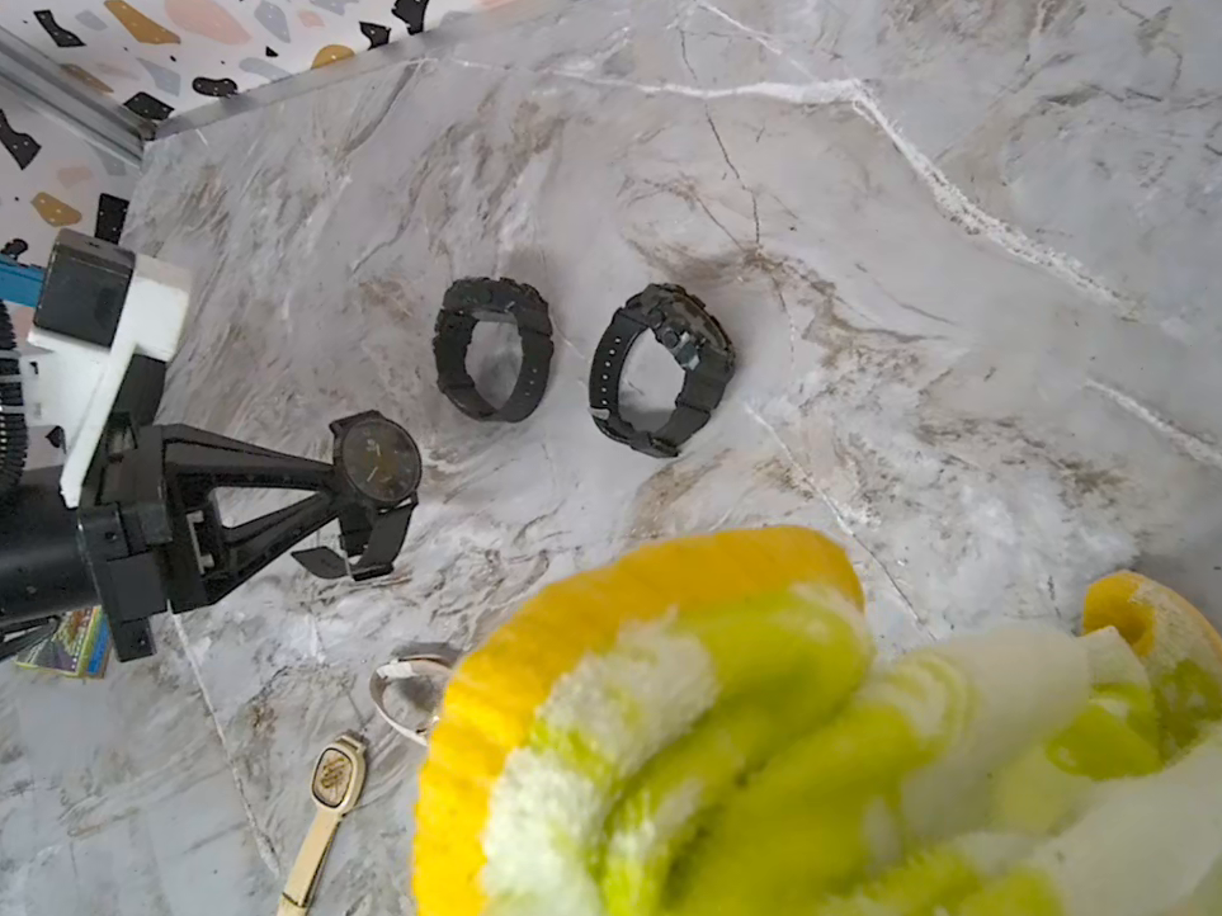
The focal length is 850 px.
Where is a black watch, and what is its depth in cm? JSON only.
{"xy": [663, 312], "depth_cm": 41.4}
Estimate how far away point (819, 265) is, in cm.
44.1
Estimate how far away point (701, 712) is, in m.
0.086
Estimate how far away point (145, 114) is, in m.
0.831
